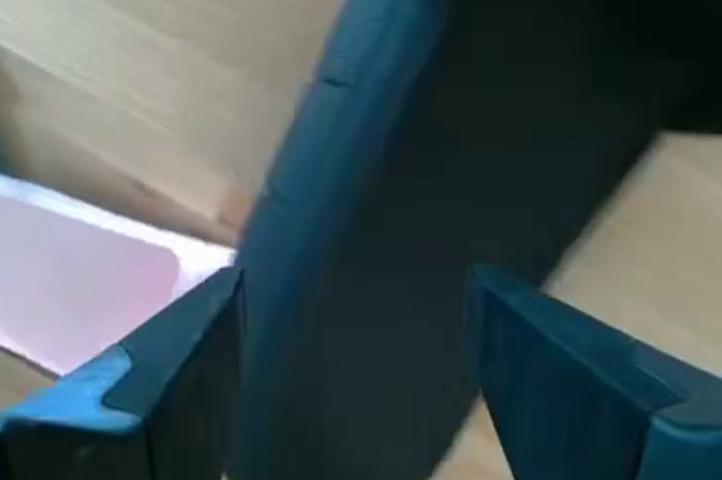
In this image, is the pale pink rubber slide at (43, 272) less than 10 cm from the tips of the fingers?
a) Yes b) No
b
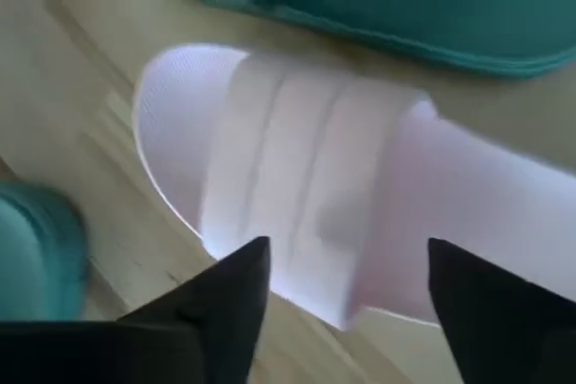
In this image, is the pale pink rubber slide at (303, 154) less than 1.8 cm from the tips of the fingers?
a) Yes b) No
b
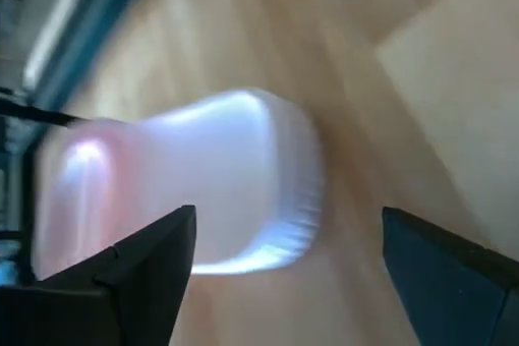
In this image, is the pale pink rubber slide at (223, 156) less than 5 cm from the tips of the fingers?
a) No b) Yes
a
